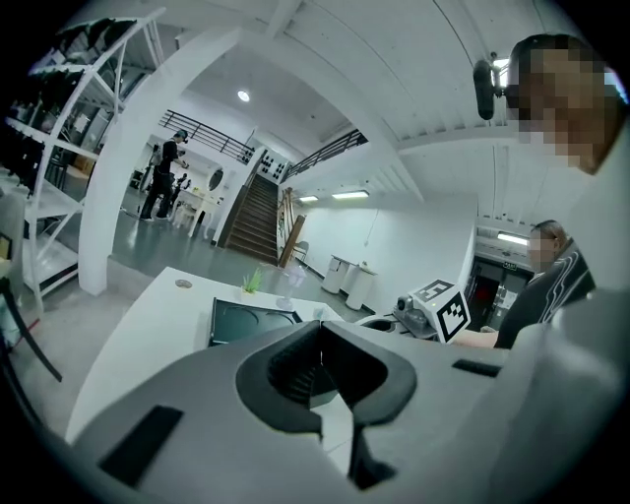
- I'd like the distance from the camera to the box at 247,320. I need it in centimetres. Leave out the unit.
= 31.0
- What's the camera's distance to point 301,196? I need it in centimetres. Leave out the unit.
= 485.5
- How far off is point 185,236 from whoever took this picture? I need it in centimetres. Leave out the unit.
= 214.5
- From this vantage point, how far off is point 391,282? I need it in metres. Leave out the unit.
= 2.507
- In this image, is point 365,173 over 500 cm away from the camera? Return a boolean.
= False
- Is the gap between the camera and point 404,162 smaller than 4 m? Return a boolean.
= True
